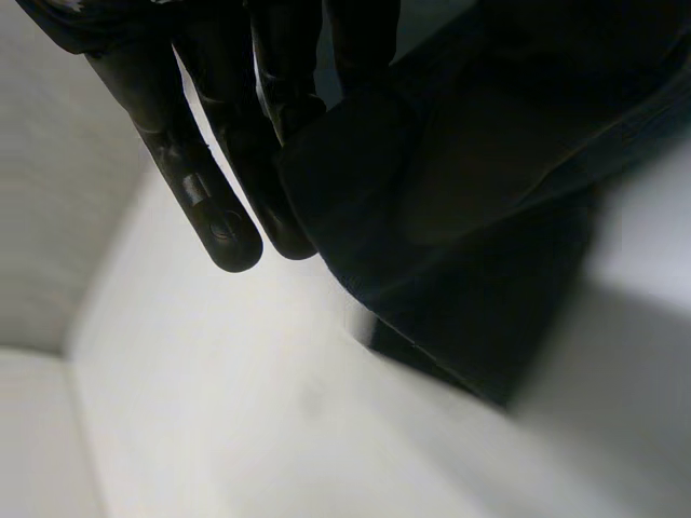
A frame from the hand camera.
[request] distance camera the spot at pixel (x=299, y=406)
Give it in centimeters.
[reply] 28.9
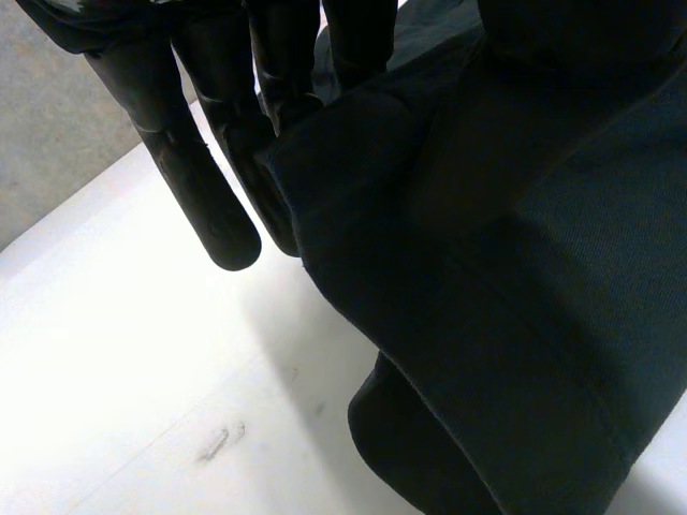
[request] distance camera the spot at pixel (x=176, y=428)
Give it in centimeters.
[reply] 21.0
